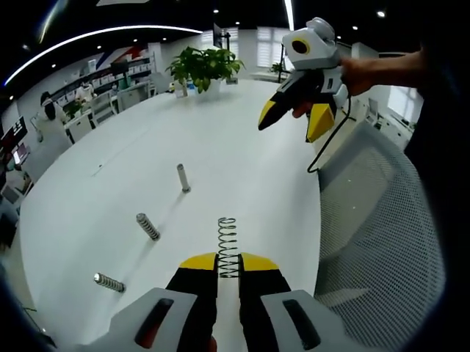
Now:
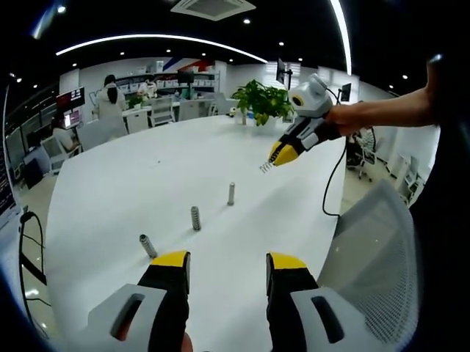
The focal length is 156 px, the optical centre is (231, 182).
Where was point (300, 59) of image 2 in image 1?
[238, 23]
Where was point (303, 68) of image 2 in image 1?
[241, 31]
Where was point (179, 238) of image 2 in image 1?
[140, 255]
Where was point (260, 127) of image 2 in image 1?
[203, 94]
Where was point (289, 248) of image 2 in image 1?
[273, 225]
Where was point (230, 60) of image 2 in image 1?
[164, 39]
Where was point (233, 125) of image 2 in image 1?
[174, 99]
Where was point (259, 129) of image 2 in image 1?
[202, 96]
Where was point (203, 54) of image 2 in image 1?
[135, 40]
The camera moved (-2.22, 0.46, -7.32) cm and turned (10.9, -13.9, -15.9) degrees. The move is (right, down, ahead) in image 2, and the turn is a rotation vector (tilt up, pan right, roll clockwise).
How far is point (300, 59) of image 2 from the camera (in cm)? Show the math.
Same point in image 1: (238, 23)
Lens distortion: too large to triangulate
Depth by eye ≈ 391.7 cm
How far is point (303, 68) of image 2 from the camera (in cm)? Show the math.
Same point in image 1: (241, 31)
Lens distortion: too large to triangulate
Depth by eye ≈ 410.9 cm
